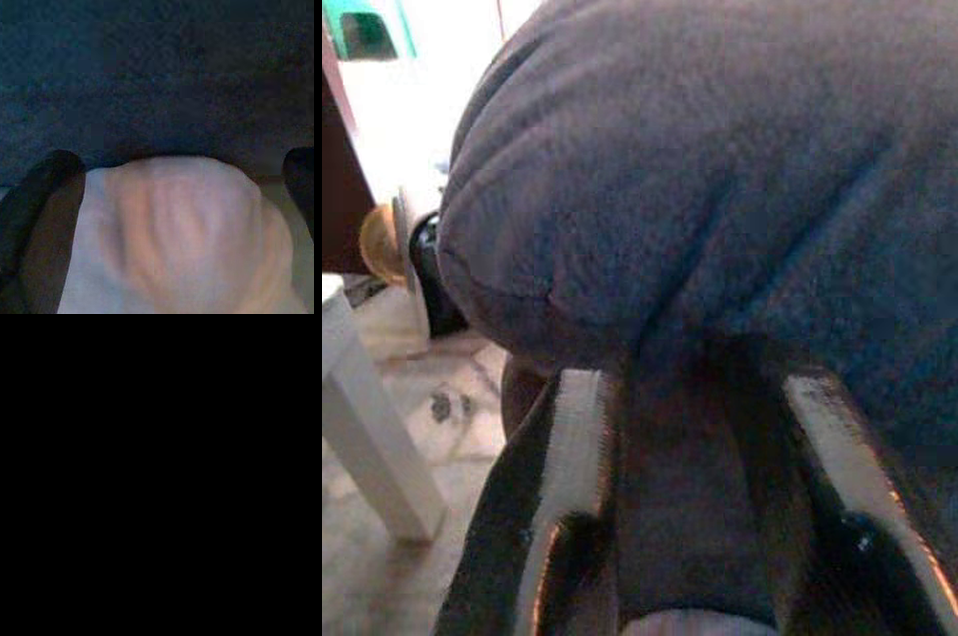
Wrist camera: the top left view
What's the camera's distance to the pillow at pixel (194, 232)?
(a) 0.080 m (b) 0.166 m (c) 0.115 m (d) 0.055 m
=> (c)
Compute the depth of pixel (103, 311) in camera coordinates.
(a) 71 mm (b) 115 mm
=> (b)
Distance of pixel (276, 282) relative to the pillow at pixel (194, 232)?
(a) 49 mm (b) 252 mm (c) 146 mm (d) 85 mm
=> (a)
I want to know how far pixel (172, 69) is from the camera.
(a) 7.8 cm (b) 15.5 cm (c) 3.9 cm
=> (a)
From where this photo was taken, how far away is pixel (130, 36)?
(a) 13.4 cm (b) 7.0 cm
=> (b)
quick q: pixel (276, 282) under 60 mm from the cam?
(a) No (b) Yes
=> (a)
